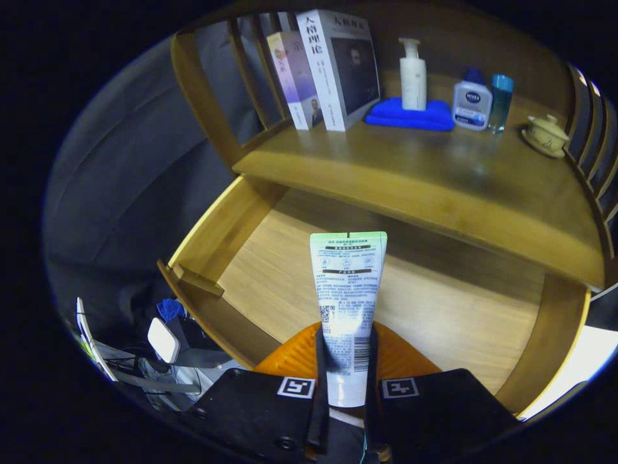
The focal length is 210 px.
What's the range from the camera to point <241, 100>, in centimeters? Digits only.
63.5
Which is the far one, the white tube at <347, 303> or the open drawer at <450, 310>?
open drawer
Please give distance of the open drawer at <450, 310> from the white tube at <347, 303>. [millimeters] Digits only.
158
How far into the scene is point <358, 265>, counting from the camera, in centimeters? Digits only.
10.4
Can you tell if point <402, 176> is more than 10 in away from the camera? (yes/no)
no
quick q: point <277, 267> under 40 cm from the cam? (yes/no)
yes
